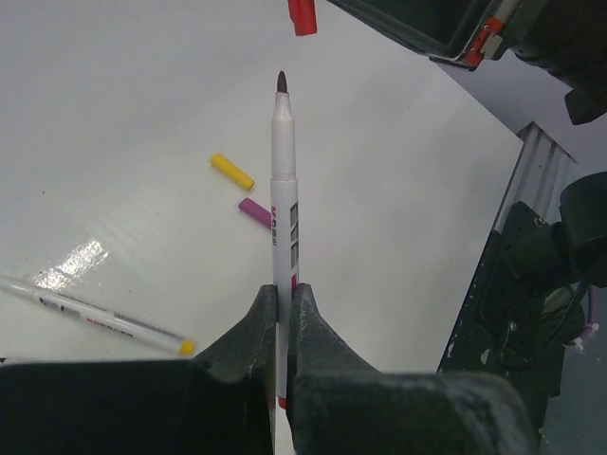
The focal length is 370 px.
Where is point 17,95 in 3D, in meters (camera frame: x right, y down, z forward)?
(-0.222, -0.104, 0.279)

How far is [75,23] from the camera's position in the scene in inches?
12.93

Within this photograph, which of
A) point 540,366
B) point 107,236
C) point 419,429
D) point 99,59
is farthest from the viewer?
point 540,366

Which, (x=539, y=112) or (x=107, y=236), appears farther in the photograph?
(x=539, y=112)

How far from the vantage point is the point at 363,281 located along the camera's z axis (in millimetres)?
333

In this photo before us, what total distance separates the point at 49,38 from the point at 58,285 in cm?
22.2

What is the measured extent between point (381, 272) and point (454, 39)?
8.64 inches

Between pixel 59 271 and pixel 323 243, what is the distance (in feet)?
0.661

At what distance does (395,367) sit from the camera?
34mm

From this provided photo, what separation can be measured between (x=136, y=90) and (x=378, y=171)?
0.250m

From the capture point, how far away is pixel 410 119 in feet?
1.537

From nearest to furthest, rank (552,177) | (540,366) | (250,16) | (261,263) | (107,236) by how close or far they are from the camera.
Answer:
(107,236) < (261,263) < (540,366) < (250,16) < (552,177)

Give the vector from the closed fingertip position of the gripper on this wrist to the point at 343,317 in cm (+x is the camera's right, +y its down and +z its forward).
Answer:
(3.8, 4.7, 16.1)

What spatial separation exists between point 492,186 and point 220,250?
37.3 centimetres

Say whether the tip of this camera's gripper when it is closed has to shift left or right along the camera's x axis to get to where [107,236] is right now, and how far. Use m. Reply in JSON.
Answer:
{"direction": "left", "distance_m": 0.135}

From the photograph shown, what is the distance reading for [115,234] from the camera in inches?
10.39

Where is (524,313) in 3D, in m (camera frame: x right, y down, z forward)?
(0.227, 0.087, 0.385)

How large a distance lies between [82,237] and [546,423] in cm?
43.1

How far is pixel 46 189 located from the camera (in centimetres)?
25.8

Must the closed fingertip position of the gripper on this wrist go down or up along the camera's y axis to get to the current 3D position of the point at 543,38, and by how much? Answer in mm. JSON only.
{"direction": "up", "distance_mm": 119}

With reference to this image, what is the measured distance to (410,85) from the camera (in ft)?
1.655

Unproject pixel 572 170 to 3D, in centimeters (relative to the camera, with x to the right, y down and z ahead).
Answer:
(42.5, -9.8, 58.7)

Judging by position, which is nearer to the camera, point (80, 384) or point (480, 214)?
point (80, 384)

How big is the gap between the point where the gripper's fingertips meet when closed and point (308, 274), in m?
0.166

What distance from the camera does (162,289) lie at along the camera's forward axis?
26.1cm

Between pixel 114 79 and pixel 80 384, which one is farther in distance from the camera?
pixel 114 79

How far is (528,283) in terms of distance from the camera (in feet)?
1.279
